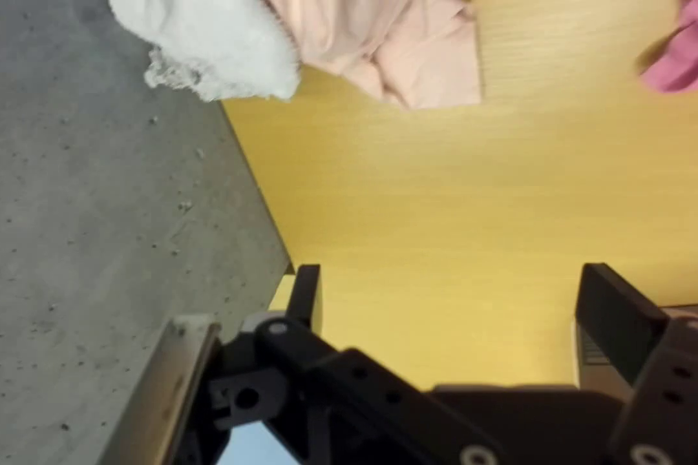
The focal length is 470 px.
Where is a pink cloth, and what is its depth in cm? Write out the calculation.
Pixel: (398, 46)
Endpoints: (300, 54), (477, 54)
Span in the image = 477 - 300 = 177 px
Real span ≈ 17.0 cm
Distance from the camera = focal length × real span / span in the image = 470 × 17.0 / 177 = 45.1 cm
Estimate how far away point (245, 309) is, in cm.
65.5
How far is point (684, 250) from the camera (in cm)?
56.8
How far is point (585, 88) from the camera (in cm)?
46.0
